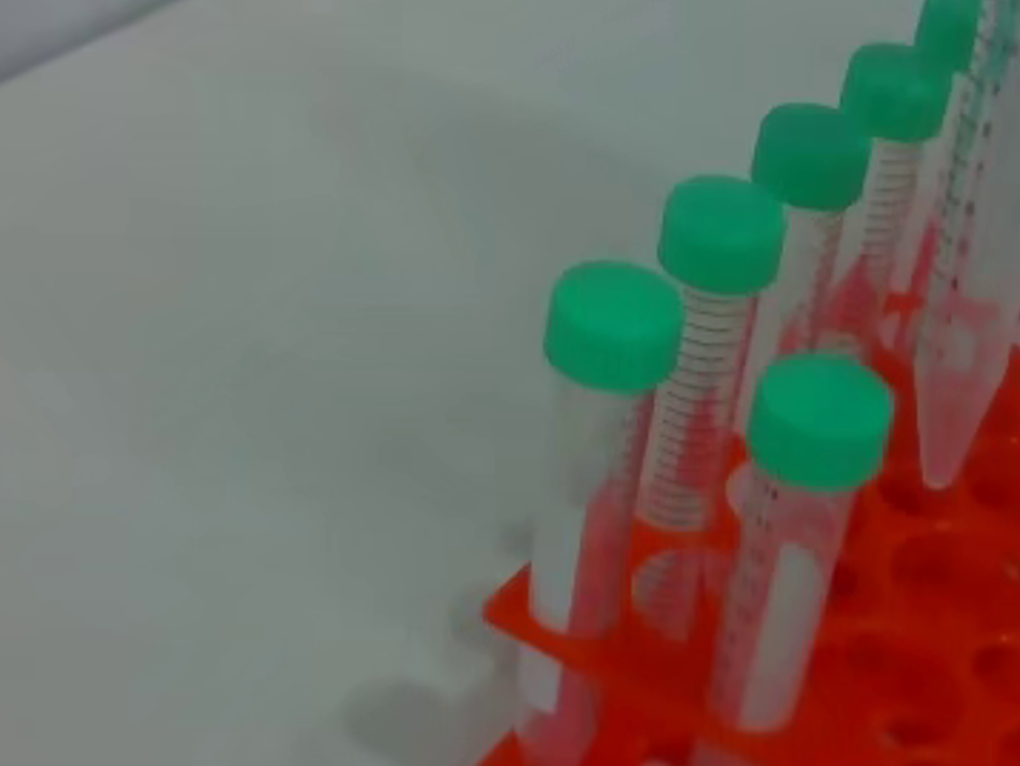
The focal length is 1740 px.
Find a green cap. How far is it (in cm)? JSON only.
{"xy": [821, 424], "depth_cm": 25.0}
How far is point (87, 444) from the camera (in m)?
0.401
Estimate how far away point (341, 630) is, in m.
0.369
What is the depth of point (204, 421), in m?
0.413
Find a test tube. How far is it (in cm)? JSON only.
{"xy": [615, 315], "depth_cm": 26.0}
